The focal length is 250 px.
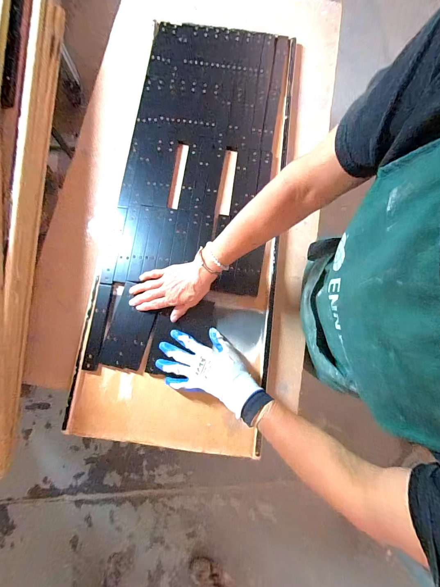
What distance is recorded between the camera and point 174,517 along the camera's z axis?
4.090 ft

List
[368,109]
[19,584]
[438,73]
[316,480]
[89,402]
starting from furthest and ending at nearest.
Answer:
[19,584]
[89,402]
[316,480]
[368,109]
[438,73]

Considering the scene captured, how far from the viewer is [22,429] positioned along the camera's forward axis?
127.9cm

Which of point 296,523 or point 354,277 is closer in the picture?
point 354,277

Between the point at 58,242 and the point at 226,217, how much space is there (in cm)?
48.0

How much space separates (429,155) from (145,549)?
5.807 ft

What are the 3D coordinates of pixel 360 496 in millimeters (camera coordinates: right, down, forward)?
(166, 240, 301)

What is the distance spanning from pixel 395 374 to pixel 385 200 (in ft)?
0.508

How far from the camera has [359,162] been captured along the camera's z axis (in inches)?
10.08

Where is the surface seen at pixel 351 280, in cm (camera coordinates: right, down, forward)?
(14.2, -1.4, 27.5)

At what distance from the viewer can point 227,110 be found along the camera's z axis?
673 millimetres

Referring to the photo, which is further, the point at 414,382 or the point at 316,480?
the point at 316,480

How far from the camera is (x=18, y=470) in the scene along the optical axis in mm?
1271

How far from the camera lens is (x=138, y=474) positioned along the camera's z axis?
4.189 ft

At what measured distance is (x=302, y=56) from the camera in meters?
0.725

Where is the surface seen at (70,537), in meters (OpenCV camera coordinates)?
(-0.702, 1.147, 1.197)

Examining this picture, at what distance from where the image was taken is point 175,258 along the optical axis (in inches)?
23.21

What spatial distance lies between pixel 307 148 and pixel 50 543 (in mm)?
1955

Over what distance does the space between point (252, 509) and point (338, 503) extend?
1321 mm

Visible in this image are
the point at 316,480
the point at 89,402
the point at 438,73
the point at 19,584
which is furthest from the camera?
the point at 19,584

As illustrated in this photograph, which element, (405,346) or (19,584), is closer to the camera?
(405,346)

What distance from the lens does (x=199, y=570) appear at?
1201mm

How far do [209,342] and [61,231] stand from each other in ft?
1.745
